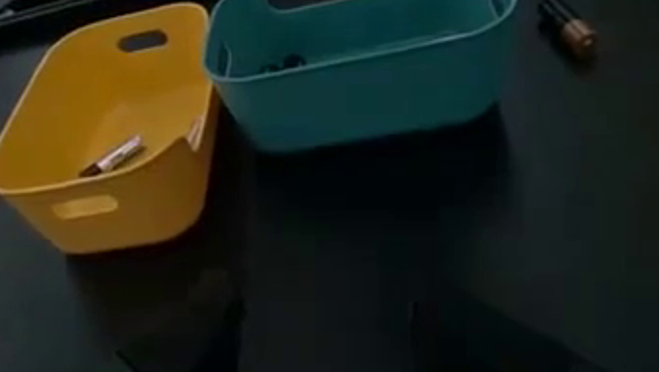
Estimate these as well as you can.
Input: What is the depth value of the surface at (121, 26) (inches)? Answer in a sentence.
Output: That's 15.1in.
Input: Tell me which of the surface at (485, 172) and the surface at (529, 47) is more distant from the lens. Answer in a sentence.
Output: The surface at (529, 47) is the more distant one.
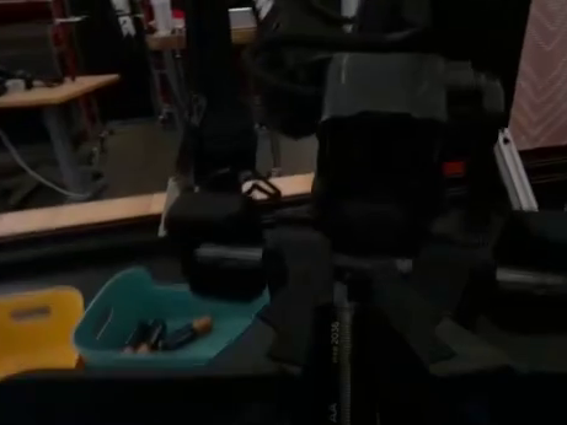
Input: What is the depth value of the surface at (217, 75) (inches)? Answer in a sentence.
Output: That's 16.4in.
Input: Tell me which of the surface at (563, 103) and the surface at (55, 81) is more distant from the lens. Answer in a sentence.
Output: The surface at (55, 81) is the more distant one.
